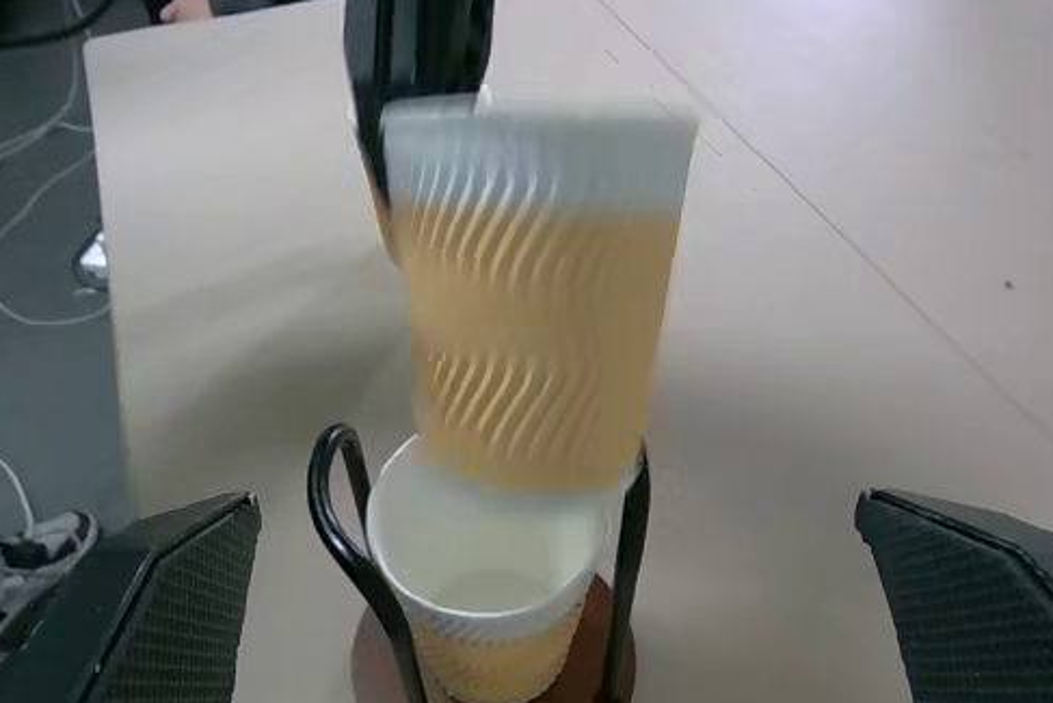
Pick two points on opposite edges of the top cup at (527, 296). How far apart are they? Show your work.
True size ≈ 5.4 cm
Endpoints: (410, 295), (665, 298)
Size in the image = √((665 - 410)² + (298 - 295)²) = 255 px
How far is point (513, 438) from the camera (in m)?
0.189
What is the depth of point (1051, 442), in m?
0.377
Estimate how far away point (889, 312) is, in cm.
43.5
